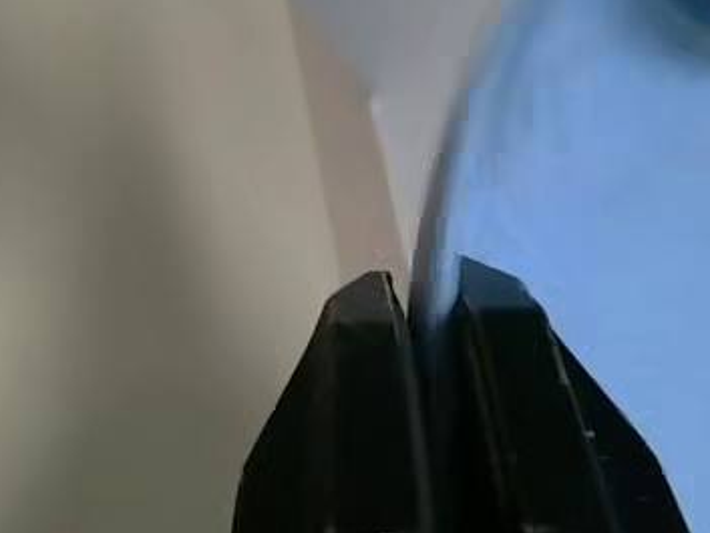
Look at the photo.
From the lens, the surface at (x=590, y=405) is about 0.07 m away.
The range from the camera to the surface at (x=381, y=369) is 0.07 m.
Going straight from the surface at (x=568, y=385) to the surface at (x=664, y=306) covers 0.07 m.
